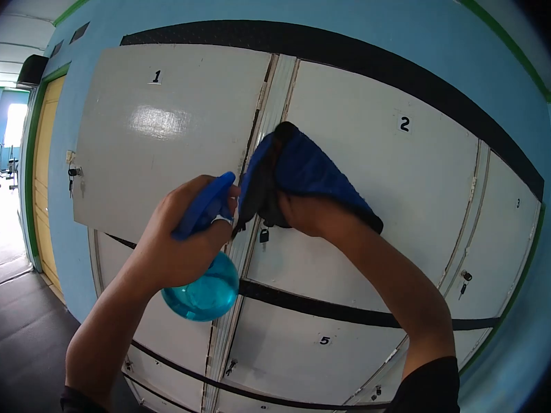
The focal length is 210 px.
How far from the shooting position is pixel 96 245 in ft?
1.475

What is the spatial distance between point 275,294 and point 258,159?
26.0 centimetres

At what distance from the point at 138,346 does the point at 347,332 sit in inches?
26.77

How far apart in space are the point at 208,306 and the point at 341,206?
219 mm

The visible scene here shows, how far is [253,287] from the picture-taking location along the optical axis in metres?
0.399

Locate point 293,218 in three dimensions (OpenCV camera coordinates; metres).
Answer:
(0.028, 0.019, 0.330)

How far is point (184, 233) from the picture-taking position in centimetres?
16.4

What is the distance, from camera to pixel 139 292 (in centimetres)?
15.3

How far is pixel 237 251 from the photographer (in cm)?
38.7

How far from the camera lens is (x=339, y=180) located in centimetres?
30.4

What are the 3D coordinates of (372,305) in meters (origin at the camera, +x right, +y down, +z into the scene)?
(0.205, 0.204, 0.374)

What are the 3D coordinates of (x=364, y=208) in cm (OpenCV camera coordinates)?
(13.0, 0.2, 29.3)

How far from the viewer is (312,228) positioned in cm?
31.9

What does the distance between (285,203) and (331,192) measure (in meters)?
0.080

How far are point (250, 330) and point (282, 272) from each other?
0.661 ft

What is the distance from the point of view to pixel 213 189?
0.194 metres

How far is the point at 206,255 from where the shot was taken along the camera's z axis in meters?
0.172
